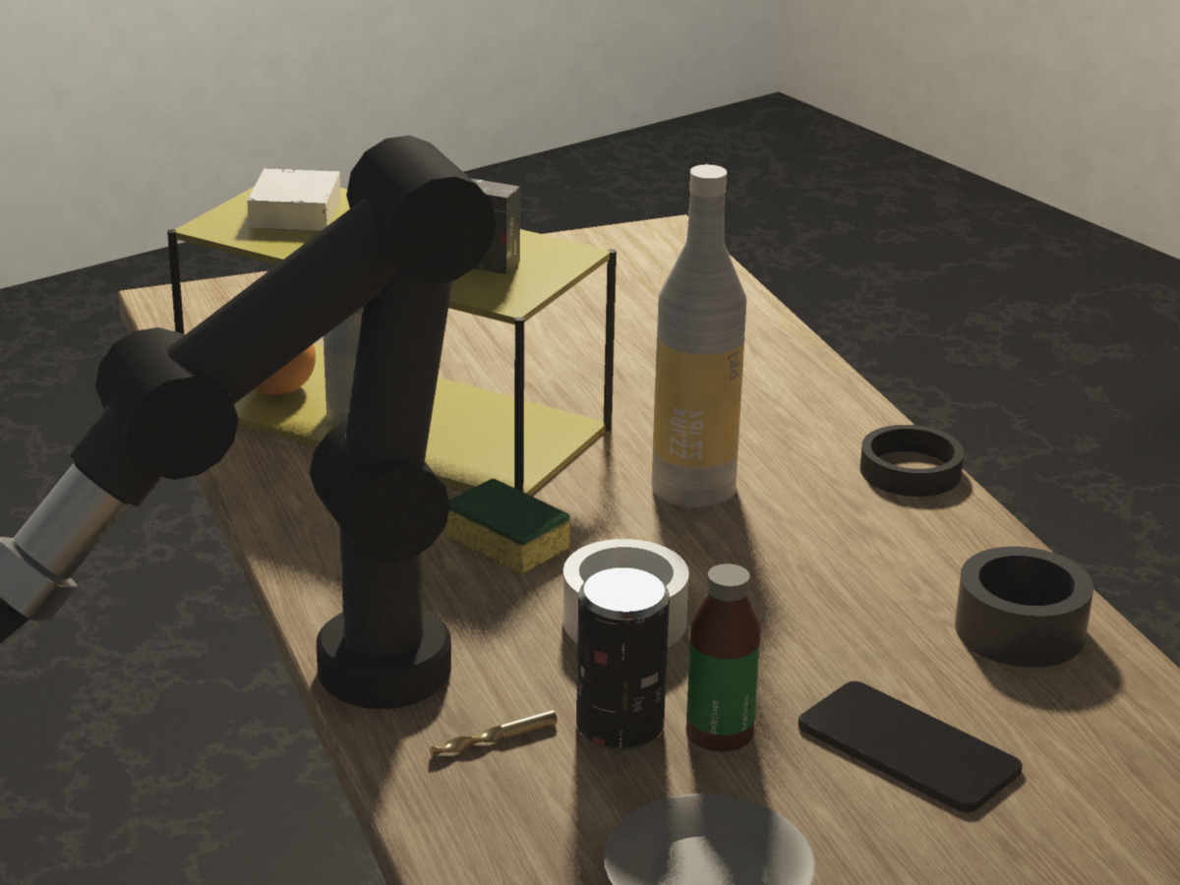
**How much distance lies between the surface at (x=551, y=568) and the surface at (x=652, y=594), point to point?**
27 centimetres.

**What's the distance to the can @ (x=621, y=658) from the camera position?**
159 centimetres.

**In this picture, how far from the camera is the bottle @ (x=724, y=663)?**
160 centimetres.

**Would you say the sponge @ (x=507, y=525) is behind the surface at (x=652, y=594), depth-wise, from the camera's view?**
Yes.

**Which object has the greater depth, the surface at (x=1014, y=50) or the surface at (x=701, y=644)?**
The surface at (x=1014, y=50).

